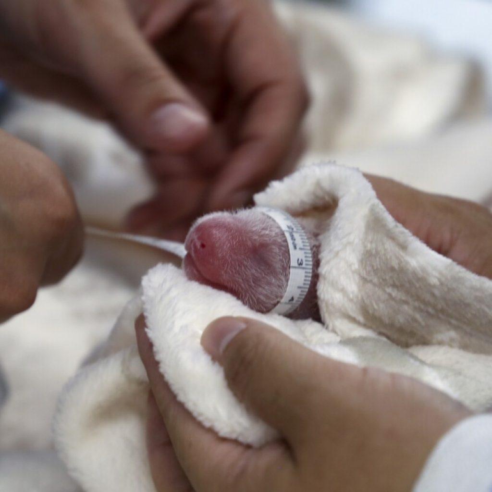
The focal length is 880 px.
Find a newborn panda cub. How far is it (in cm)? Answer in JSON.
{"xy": [248, 259], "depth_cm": 26.5}
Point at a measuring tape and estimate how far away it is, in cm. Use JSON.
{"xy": [294, 252], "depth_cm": 26.9}
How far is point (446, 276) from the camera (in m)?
0.266
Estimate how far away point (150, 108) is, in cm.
38.8
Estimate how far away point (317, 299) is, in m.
0.286
